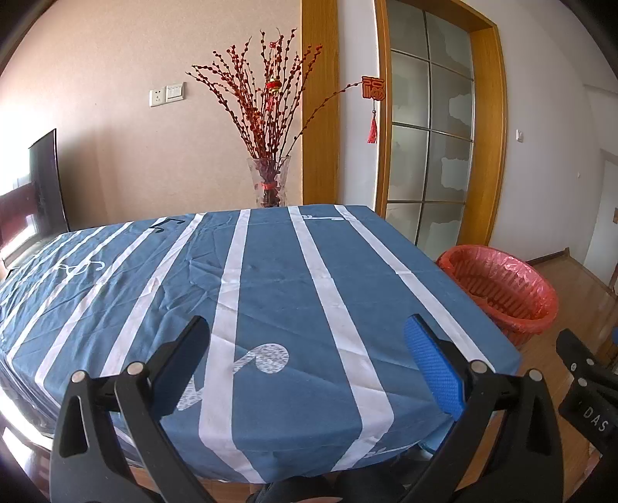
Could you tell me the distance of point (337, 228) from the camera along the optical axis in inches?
20.57

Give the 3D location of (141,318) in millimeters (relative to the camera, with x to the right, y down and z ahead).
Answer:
(-218, 85, 248)

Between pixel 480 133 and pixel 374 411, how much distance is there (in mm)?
1908

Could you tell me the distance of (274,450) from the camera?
144 millimetres

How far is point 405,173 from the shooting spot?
54.82 inches

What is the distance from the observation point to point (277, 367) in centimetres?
20.6

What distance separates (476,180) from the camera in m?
1.380

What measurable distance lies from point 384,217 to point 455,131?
96.7 cm

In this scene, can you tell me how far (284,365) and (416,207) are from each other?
5.198 feet

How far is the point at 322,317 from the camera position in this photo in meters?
0.272

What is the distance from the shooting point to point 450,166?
1.412 m

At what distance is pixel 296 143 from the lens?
0.940 metres

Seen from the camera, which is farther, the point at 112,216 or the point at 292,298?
the point at 112,216

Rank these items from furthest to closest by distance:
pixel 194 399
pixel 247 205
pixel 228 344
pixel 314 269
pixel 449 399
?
pixel 247 205 → pixel 314 269 → pixel 228 344 → pixel 194 399 → pixel 449 399

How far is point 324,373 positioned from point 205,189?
98.1cm

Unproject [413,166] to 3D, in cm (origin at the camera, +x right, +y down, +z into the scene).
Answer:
(69.2, -56.4, 137.6)

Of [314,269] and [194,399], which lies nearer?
[194,399]
